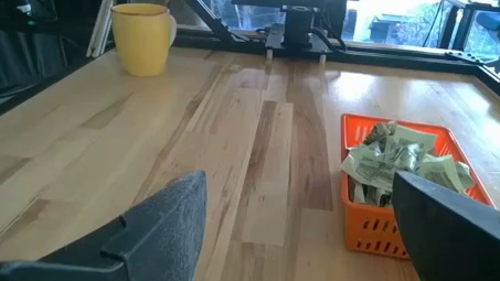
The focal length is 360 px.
How much does the wrist need to advance for the fingertips to be even with the orange bin at (373, 237) in metres? Just the number. Answer: 0.130
Which horizontal and vertical shift centers the end effector on the orange bin at (373, 237) in metres? Just the number. Use signs: + is right and up. Answer: [0.067, -0.122]
